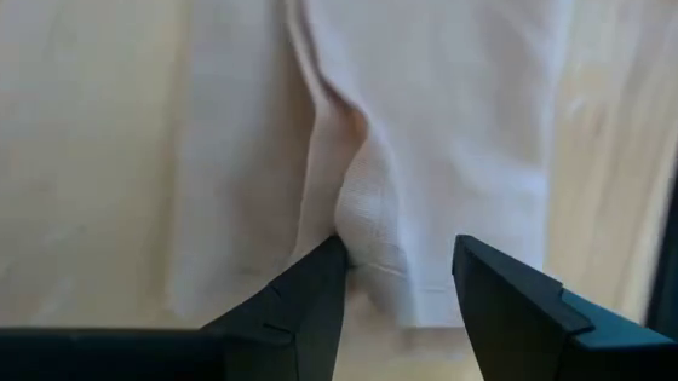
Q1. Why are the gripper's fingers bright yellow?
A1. They aren't yellow; they're black.

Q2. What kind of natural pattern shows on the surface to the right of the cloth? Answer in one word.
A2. Woodgrain

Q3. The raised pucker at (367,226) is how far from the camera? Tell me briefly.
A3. 0.114 m or so.

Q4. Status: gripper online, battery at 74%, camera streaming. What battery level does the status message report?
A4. 74%

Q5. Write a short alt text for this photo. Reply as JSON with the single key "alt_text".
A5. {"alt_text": "Two dark gripper fingers over a pale, rumpled cloth on a light wooden surface"}

